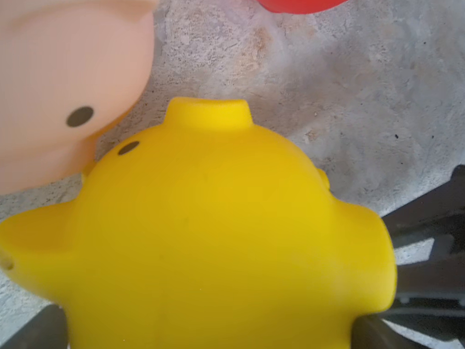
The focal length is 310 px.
From the wrist cam's point of view, where is the yellow piggy bank @ (207, 265) relative to the gripper's aim, horizontally and vertically? Answer: 0.000 metres right / 0.026 metres up.
